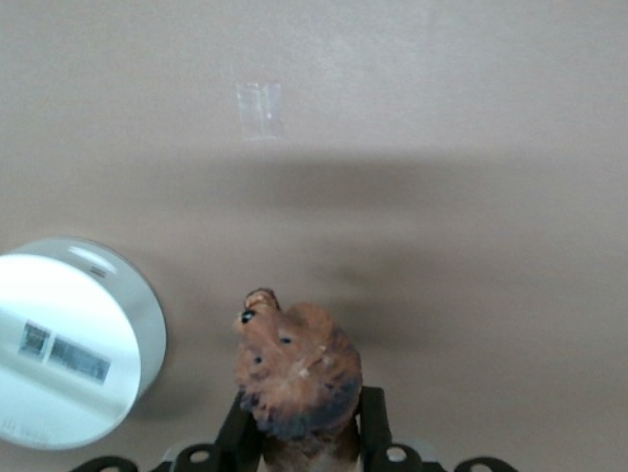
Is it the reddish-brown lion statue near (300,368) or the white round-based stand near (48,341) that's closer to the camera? I'd say the reddish-brown lion statue.
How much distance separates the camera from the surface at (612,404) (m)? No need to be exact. 0.29 metres.
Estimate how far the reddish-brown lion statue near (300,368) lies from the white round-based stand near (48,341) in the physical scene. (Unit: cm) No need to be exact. ~21 centimetres
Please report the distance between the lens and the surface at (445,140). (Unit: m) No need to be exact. Roughly 0.26 metres from the viewpoint.
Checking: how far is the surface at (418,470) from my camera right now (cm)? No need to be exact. 11 centimetres from the camera.
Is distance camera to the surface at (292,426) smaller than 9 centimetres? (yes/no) No.
